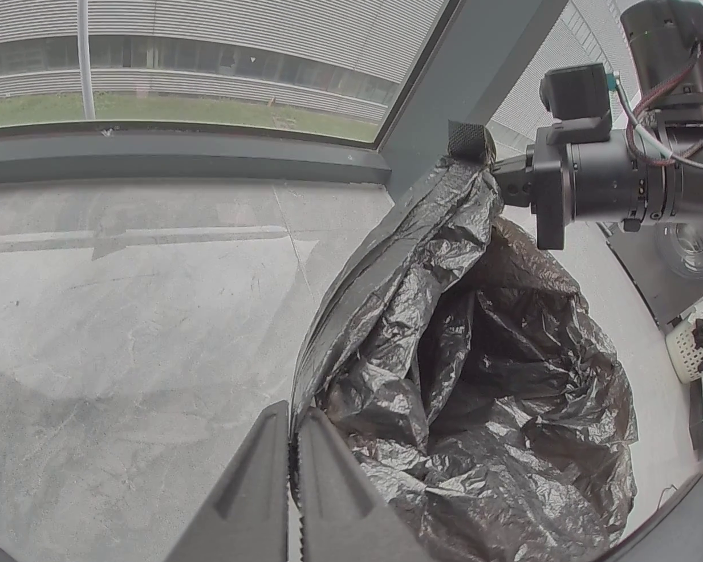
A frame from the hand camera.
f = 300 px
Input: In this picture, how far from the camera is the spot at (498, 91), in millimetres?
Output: Around 424 millimetres.
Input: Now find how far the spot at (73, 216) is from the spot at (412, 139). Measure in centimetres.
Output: Around 60.8 centimetres.
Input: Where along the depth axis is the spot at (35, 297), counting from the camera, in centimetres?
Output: Around 21.9 centimetres.
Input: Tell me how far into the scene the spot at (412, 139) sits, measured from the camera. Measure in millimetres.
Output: Around 557 millimetres.
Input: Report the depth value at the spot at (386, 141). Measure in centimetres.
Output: Around 61.4 centimetres.
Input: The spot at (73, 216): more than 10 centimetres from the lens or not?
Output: Yes.
